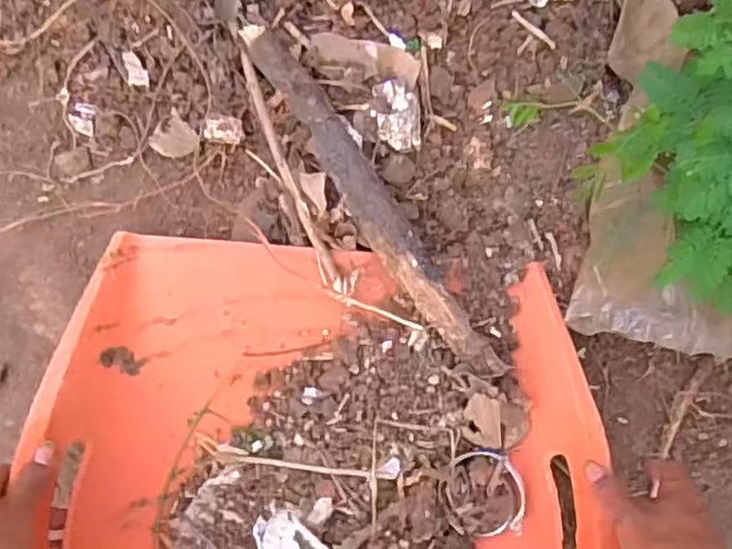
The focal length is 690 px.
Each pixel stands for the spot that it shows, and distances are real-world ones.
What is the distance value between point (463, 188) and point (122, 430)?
36.4 cm

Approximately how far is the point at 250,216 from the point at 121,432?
0.208m

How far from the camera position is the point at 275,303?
0.601 meters

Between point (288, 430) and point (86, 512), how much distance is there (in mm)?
168

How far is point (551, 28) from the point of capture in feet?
2.052

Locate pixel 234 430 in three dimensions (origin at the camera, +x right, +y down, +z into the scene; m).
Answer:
(-0.113, 0.134, 0.593)

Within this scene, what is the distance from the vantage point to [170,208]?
601 millimetres

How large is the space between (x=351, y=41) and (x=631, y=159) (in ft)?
0.922

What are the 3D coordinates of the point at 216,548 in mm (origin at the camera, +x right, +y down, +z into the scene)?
(-119, 220, 553)

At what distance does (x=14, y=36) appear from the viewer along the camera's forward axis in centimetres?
58.3

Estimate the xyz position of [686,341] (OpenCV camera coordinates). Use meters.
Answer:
(0.273, 0.058, 0.588)

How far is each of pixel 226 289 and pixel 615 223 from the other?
32.8 centimetres

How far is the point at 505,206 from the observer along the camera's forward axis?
2.074ft

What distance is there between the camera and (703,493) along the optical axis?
0.672m

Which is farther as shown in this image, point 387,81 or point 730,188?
point 387,81

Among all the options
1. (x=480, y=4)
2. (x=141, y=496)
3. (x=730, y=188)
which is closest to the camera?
(x=730, y=188)

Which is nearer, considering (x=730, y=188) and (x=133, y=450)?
(x=730, y=188)

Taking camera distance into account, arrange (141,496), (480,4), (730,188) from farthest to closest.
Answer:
1. (480,4)
2. (141,496)
3. (730,188)

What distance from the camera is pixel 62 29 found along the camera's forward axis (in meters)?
0.583

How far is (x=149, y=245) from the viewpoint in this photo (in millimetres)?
575

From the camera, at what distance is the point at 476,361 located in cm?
58.2

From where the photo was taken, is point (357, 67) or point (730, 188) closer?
point (730, 188)

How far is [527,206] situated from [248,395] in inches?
11.87
